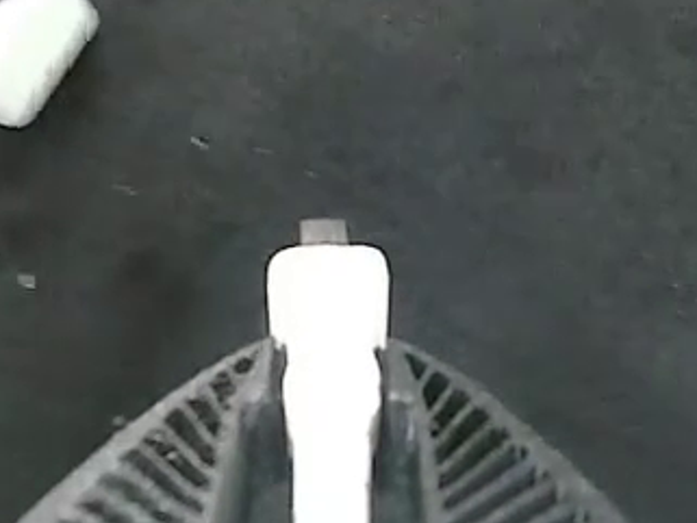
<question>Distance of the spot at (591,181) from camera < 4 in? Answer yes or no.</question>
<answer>No.</answer>
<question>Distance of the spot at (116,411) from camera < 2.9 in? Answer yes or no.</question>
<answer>No.</answer>
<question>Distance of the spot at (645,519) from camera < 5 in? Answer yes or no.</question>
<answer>No.</answer>
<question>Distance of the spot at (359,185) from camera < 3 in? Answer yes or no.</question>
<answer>No.</answer>
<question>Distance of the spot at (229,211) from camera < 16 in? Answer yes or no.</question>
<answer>Yes.</answer>
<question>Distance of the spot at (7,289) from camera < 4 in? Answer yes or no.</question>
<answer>No.</answer>
